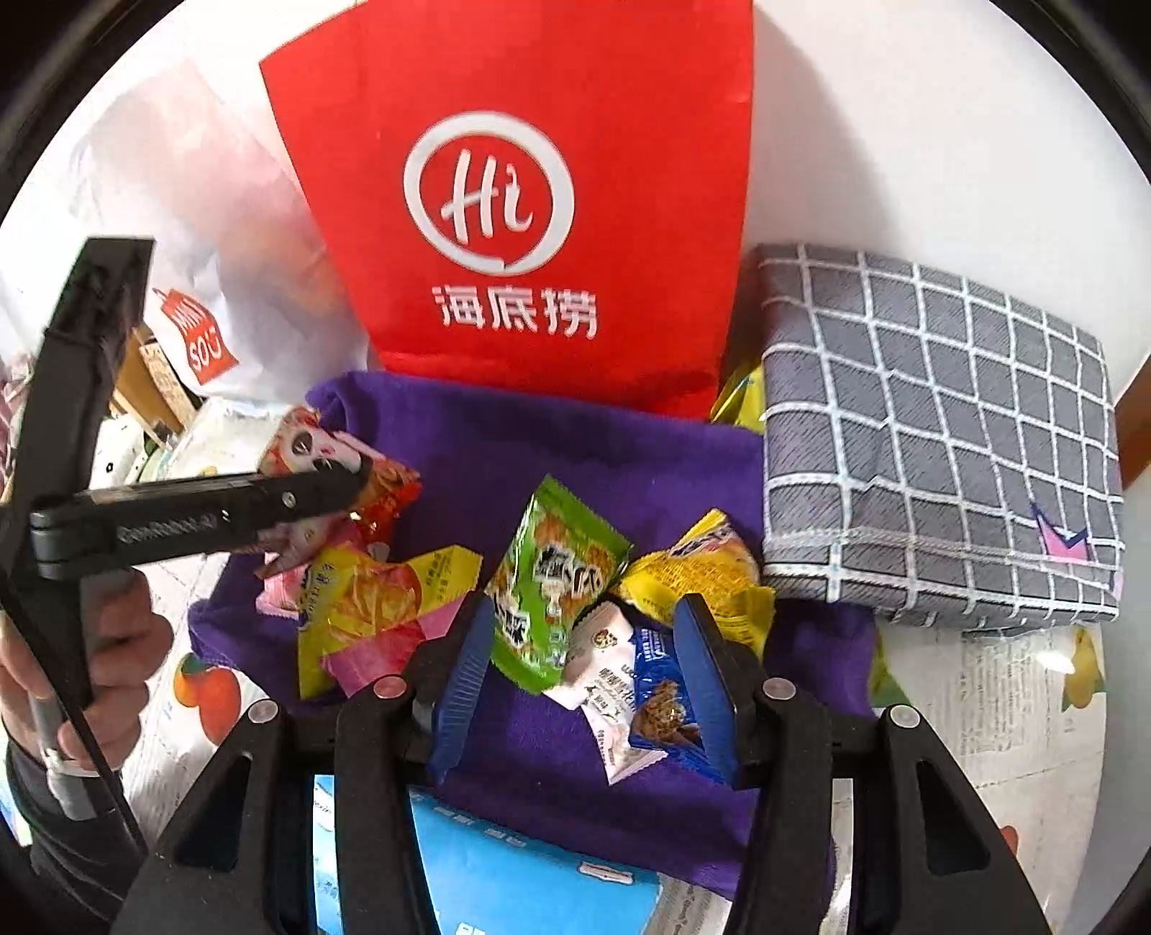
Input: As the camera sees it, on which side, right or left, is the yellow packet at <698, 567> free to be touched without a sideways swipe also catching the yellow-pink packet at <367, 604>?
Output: right
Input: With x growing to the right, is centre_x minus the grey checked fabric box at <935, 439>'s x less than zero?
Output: yes
